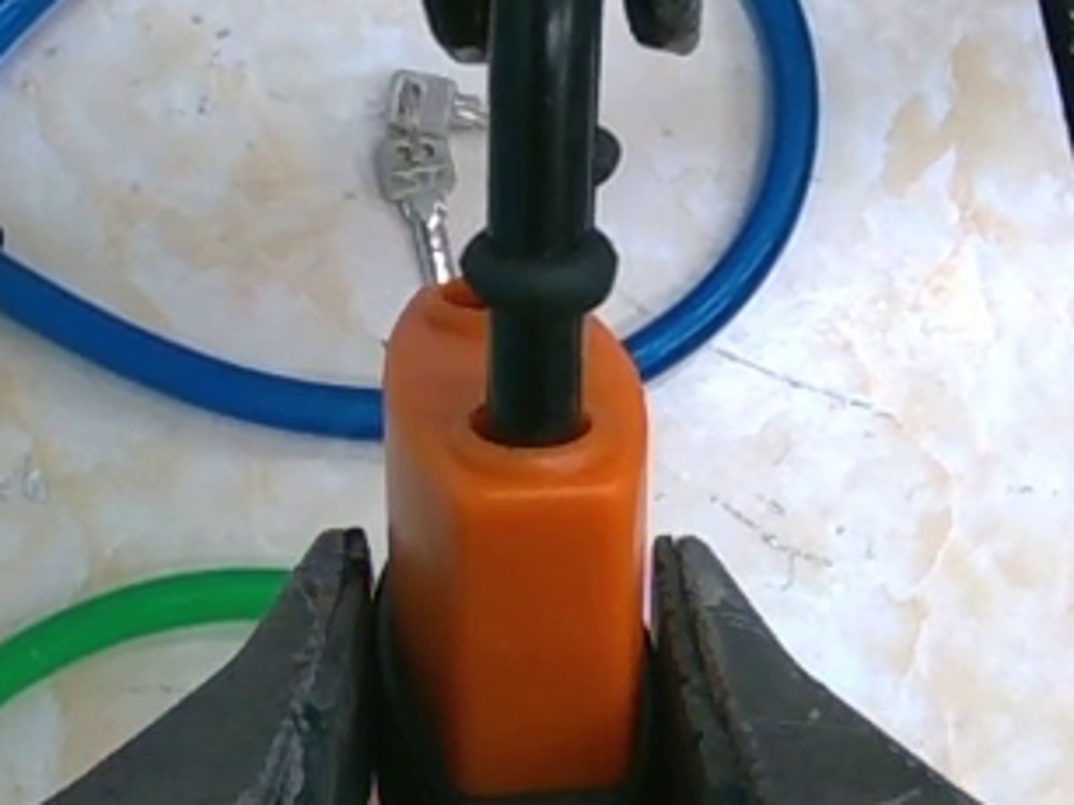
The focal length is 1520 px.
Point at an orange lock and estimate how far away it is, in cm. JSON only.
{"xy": [516, 523], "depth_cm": 10.2}
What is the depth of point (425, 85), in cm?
38.0
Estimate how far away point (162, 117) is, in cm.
37.4
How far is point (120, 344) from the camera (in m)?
0.34
